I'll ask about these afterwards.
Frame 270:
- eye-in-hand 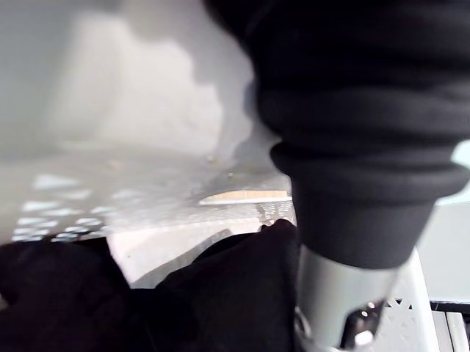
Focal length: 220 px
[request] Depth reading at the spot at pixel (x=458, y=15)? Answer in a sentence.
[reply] The distance from the camera to the spot at pixel (x=458, y=15) comes out to 33 millimeters.
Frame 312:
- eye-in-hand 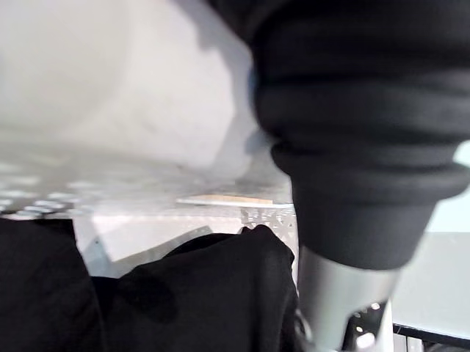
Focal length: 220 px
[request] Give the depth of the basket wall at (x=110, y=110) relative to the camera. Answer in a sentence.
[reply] Judging by eye, the basket wall at (x=110, y=110) is 41 millimeters from the camera.
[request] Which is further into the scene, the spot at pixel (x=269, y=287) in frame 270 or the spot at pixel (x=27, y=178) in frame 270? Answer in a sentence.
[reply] Given the spot at pixel (x=269, y=287) in frame 270 and the spot at pixel (x=27, y=178) in frame 270, the farther one from the lens is the spot at pixel (x=269, y=287) in frame 270.
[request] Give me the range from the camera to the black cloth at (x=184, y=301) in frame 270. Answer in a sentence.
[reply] From where the picture was taken, the black cloth at (x=184, y=301) in frame 270 is about 153 millimeters away.
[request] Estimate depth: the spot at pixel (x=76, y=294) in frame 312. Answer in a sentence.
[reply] The camera is separated from the spot at pixel (x=76, y=294) in frame 312 by 114 millimeters.
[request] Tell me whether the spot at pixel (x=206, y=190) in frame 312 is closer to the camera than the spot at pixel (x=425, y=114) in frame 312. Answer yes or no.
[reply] no
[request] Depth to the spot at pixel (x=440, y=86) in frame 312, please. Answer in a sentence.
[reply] The distance from the camera to the spot at pixel (x=440, y=86) in frame 312 comes out to 39 millimeters.
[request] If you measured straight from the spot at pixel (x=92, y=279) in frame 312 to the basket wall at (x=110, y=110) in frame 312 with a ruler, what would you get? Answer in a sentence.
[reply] From the spot at pixel (x=92, y=279) in frame 312 to the basket wall at (x=110, y=110) in frame 312 it is 124 millimeters.
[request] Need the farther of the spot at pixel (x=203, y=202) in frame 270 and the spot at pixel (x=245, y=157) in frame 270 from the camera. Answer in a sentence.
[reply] From the camera's viewpoint, the farther of the spot at pixel (x=203, y=202) in frame 270 and the spot at pixel (x=245, y=157) in frame 270 is the spot at pixel (x=203, y=202) in frame 270.
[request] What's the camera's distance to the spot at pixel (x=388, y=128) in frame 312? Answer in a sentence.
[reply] The distance between the lens and the spot at pixel (x=388, y=128) in frame 312 is 38 millimeters.
